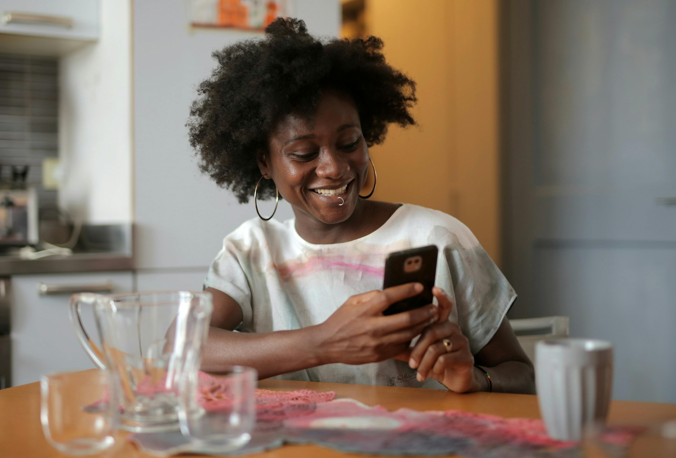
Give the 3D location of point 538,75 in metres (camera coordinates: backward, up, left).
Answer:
(-2.84, 0.67, -0.88)

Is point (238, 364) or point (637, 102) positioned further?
point (637, 102)

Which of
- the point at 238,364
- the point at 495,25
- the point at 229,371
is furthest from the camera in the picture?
the point at 495,25

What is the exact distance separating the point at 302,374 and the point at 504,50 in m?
2.17

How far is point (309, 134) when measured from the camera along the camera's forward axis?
131 cm

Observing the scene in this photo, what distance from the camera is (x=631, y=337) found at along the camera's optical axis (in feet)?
8.31

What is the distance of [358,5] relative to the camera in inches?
116

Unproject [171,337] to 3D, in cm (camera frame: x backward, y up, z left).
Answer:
(-79, -13, 20)

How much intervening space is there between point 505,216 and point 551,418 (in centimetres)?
233

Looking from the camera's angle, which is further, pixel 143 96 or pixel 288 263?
pixel 143 96

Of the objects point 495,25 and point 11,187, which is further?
point 495,25

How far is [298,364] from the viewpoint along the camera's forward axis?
106 centimetres

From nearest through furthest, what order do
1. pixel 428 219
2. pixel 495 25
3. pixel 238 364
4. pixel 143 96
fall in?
pixel 238 364
pixel 428 219
pixel 143 96
pixel 495 25

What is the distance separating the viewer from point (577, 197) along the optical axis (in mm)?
2699

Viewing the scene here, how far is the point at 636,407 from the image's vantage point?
888mm

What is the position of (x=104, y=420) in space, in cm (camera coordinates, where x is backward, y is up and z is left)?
(-68, -20, 25)

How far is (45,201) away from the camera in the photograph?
2621 millimetres

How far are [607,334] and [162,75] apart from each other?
1970 mm

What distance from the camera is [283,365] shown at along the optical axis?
1.07 m

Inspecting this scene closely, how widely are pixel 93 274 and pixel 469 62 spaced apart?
1883 mm

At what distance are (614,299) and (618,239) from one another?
24 centimetres

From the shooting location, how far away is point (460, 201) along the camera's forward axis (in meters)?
3.01

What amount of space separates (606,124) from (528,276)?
72 cm
